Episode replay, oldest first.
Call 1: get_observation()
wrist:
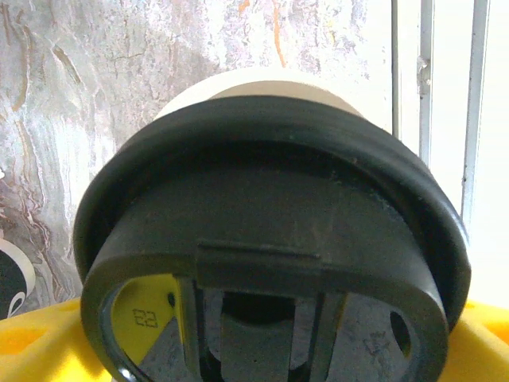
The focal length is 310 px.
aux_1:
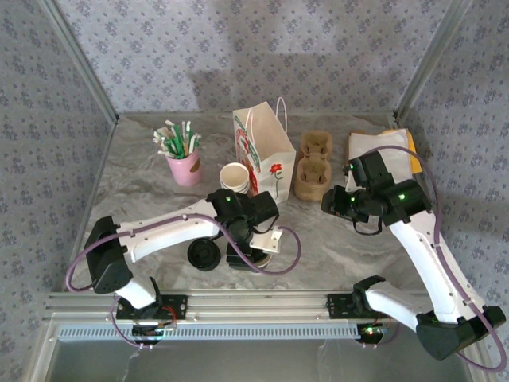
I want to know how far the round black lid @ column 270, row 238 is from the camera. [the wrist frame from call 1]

about 5.2 centimetres

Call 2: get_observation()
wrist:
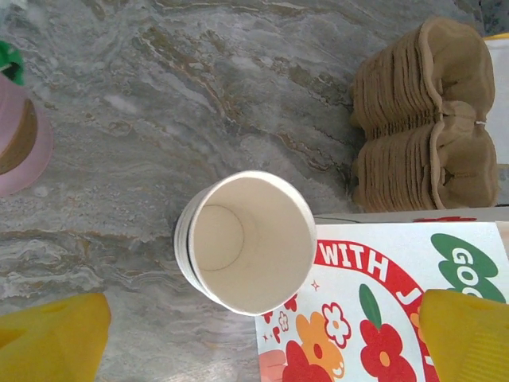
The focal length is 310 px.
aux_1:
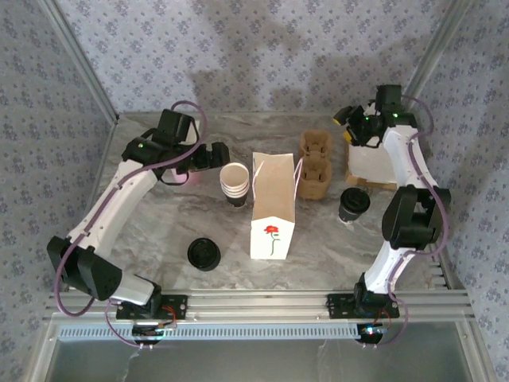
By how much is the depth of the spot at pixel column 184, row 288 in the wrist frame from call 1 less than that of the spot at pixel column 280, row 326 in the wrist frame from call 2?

24.9 centimetres

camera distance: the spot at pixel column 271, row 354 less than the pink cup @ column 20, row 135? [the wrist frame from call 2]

no

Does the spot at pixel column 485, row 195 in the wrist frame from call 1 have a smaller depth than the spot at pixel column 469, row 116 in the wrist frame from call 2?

yes

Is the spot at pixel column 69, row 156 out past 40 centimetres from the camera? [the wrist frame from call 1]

no

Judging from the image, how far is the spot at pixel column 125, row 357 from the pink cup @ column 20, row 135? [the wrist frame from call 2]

about 22.3 centimetres

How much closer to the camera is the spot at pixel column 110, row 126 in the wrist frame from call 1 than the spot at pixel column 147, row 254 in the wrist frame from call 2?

11.7 centimetres

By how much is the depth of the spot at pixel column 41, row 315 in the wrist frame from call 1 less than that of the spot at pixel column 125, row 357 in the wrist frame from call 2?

22.7 centimetres

